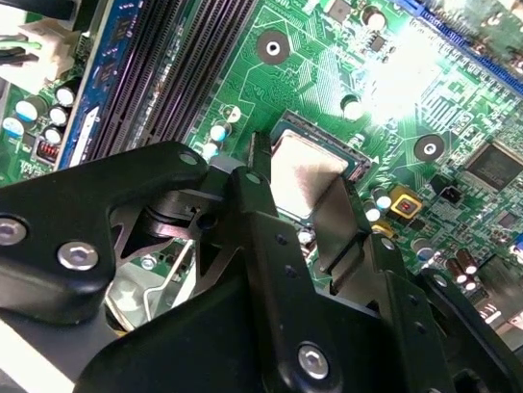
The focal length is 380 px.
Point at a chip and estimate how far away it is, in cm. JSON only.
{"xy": [494, 165], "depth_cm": 16.0}
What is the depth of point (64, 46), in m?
0.125
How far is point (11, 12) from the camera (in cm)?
12.9
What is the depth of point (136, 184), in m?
0.089
